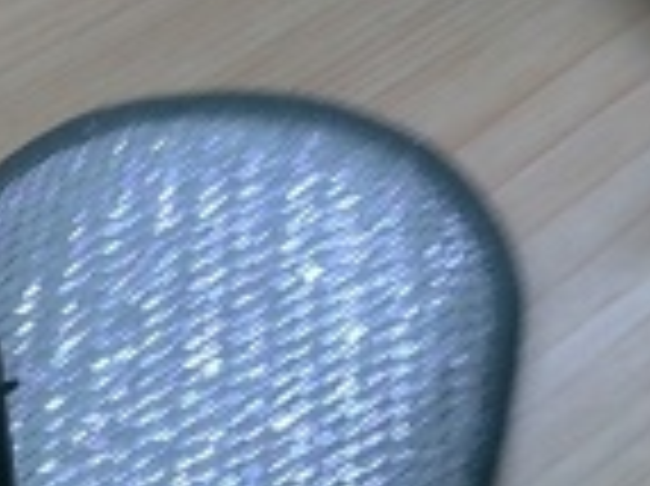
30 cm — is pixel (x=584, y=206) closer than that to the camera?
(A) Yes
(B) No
(A) Yes
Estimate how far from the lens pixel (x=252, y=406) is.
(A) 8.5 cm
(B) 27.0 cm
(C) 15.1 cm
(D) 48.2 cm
(C) 15.1 cm
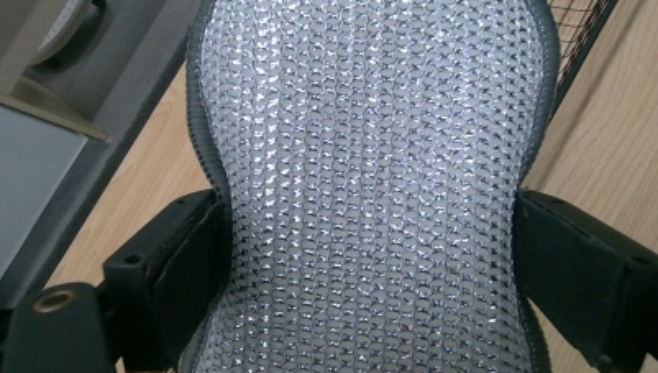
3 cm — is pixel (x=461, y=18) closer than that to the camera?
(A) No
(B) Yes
(A) No
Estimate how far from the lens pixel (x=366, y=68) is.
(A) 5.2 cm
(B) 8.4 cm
(B) 8.4 cm
